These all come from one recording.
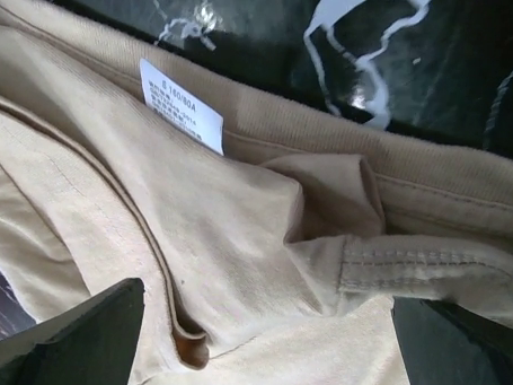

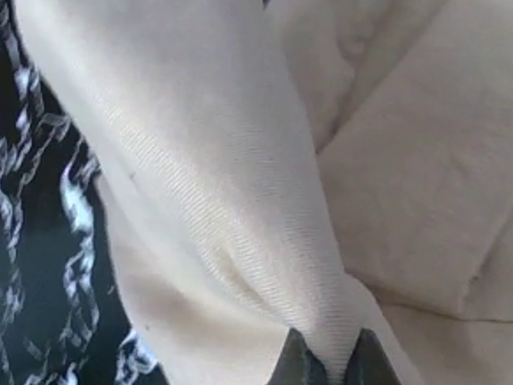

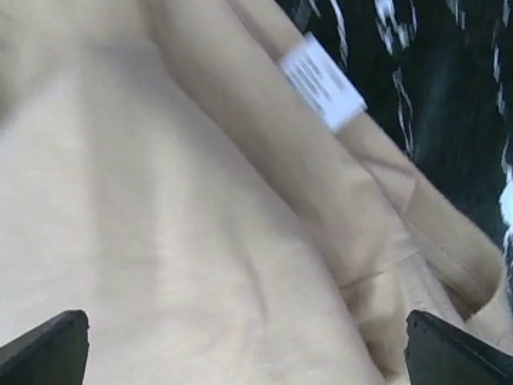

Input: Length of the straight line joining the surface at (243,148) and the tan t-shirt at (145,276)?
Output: Roughly 6 cm
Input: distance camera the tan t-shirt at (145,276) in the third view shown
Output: Roughly 20 cm
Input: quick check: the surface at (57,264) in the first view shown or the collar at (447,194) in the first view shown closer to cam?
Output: The collar at (447,194) in the first view shown
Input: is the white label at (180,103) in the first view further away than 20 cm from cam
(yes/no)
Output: No
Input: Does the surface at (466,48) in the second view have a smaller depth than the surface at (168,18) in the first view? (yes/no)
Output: No
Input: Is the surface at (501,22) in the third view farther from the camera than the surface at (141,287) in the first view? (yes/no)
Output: Yes
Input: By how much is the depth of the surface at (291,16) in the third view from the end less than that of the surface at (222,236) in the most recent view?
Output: 9 cm
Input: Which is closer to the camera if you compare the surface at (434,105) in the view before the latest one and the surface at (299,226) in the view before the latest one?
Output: The surface at (299,226) in the view before the latest one
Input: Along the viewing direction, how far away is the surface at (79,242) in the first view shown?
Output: Roughly 19 cm
